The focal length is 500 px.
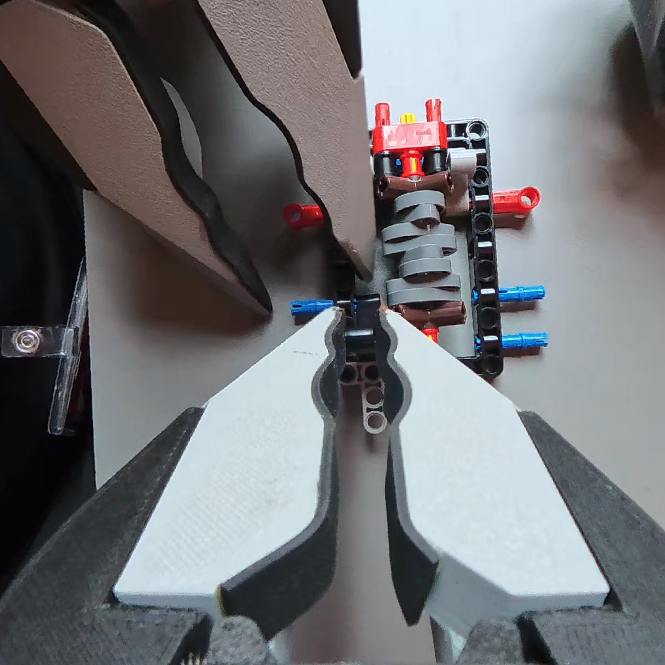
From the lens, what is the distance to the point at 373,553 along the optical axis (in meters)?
0.167

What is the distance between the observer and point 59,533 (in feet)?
0.237

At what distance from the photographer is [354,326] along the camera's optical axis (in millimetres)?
167

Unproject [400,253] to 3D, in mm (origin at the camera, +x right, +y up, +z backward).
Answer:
(23, 23, -156)

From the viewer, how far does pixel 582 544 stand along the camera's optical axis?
66 mm

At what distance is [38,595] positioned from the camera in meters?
0.064

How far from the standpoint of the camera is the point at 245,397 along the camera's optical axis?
9.9 cm

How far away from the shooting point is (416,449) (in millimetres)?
85

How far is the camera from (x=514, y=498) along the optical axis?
2.91 inches

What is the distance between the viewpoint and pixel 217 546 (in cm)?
6.9
